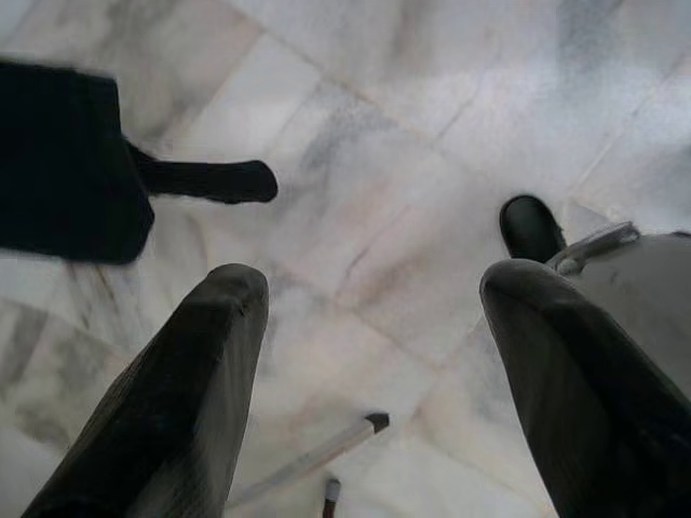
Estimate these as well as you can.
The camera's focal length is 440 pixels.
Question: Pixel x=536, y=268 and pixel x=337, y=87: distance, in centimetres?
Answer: ~63.5 centimetres

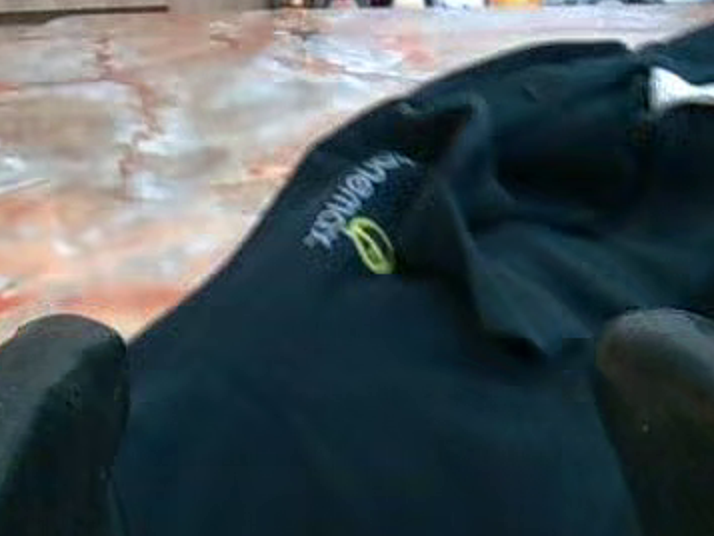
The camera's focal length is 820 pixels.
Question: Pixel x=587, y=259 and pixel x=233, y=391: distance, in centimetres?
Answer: ~14.5 centimetres

